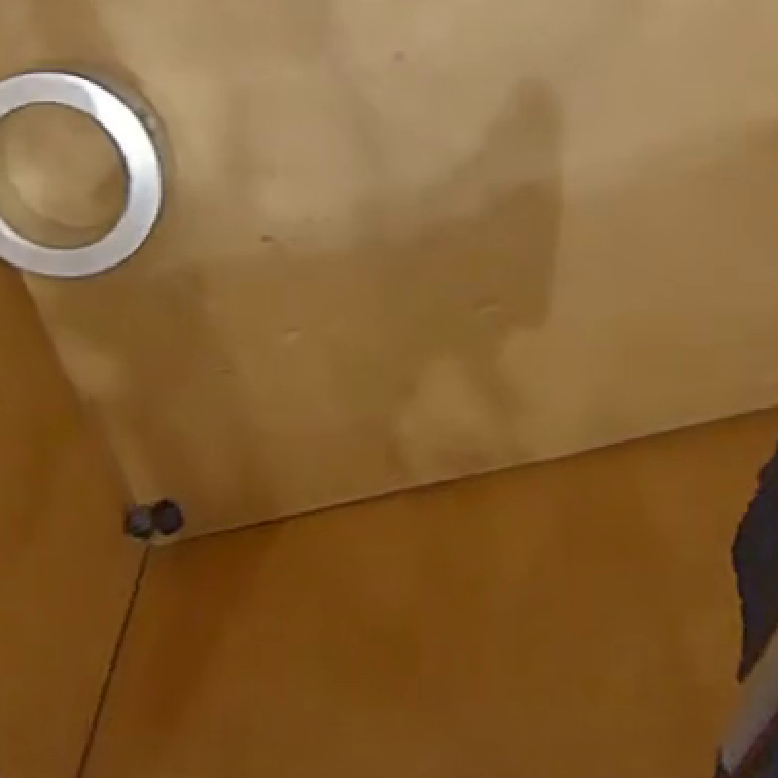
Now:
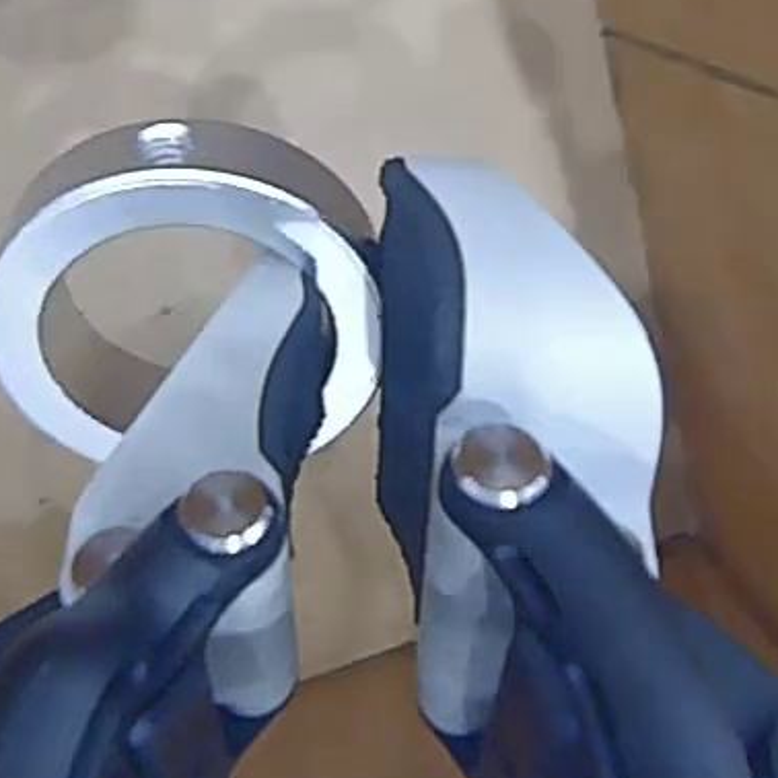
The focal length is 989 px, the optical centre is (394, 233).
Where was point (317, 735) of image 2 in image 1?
[506, 514]
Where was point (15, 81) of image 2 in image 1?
out of view
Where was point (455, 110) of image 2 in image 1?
out of view
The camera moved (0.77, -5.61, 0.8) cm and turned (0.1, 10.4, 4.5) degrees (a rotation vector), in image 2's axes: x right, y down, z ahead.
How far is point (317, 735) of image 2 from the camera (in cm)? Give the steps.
Same point in image 1: (506, 514)
Lens distortion: too large to triangulate
Estimated depth ≈ 25.0 cm
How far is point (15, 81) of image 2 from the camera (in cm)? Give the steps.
Same point in image 1: out of view, so can't triangulate
Estimated depth ≈ 19.4 cm
